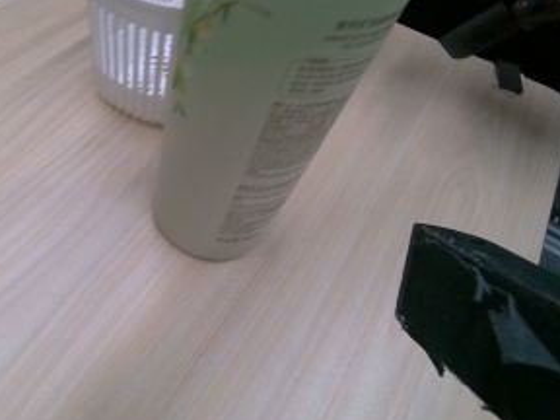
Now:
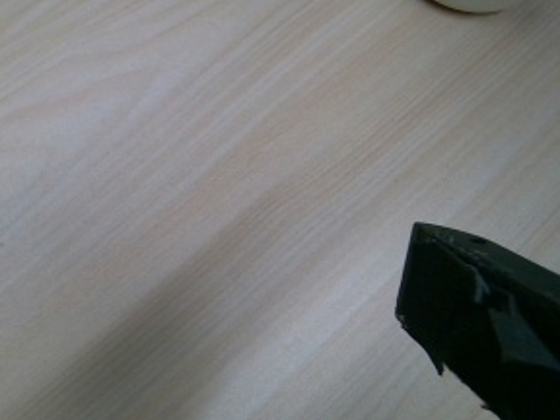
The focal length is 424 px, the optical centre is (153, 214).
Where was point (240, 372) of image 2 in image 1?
out of view
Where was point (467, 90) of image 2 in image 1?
[241, 320]
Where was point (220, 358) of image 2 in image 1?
out of view
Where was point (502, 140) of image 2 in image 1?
[275, 360]
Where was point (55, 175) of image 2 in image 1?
out of view
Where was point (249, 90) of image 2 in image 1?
[59, 366]
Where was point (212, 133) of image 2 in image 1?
[28, 417]
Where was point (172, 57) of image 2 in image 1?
out of view
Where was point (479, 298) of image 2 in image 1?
on the gripper
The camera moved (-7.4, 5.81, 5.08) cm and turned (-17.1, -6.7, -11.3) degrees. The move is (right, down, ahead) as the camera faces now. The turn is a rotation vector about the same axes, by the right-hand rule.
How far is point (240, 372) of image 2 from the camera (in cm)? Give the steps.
Match in image 1: out of view, so can't triangulate
Estimated depth ≈ 15.6 cm
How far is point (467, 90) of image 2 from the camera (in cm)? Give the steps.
Match in image 1: (241, 320)
Lens distortion: small
Corrected for the turn = (241, 320) rotated by (17.1, 6.7, 11.3) degrees = (280, 213)
Parallax in x = 280 − 467 = -187 px
Pixels from centre = 280 − 153 = 127 px
Depth = (focal length × move right − pixels from centre × move ahead) ÷ parallax = (424 × (-7.4) − 127 × 5.08) ÷ (-187) = (-3137.6 − 645.16) ÷ (-187) = -3782.76 ÷ (-187) = 20.2 cm
